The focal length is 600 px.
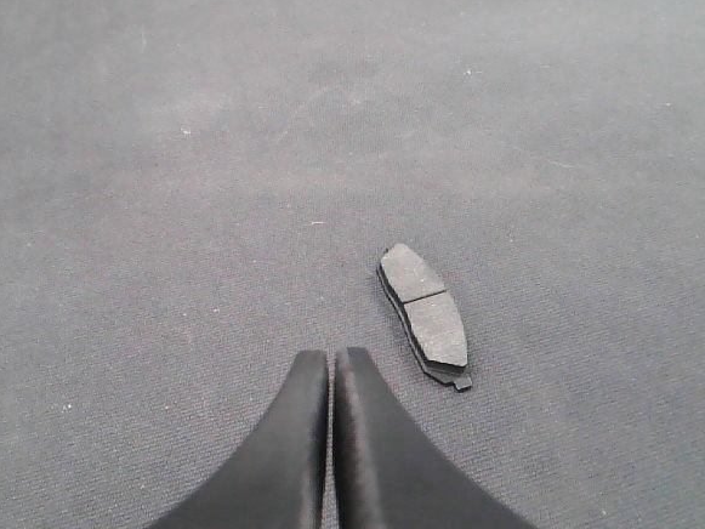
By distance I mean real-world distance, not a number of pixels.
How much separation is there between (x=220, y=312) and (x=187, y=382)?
5.4cm

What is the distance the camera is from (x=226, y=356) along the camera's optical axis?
0.37m

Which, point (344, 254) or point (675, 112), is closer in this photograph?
point (344, 254)

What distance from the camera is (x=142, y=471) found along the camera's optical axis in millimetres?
320

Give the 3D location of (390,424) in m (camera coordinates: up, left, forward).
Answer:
(-0.023, -0.005, 0.089)

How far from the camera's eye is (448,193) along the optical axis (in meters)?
0.47

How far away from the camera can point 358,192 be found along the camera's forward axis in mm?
468

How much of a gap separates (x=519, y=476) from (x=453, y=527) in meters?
0.29

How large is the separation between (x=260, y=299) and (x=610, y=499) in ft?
0.76

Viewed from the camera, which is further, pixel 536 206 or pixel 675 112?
pixel 675 112

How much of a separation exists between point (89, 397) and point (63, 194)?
0.619ft

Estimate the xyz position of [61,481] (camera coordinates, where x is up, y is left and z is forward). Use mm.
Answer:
(-113, 152, 315)

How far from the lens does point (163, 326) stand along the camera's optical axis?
0.38 m

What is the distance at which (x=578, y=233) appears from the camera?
0.44 m

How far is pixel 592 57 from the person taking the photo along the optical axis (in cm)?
60.3

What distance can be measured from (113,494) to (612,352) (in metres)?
0.29

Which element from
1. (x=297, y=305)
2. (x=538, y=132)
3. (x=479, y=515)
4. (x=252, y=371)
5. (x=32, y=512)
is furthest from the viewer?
(x=538, y=132)

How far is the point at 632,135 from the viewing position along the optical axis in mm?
519

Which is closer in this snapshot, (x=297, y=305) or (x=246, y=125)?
(x=297, y=305)

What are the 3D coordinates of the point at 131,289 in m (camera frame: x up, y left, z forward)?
(-0.017, 0.148, 0.399)

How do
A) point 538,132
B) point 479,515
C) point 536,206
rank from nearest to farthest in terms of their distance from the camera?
point 479,515, point 536,206, point 538,132

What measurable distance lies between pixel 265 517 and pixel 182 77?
1.874 feet

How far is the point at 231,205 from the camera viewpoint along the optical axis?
0.46m
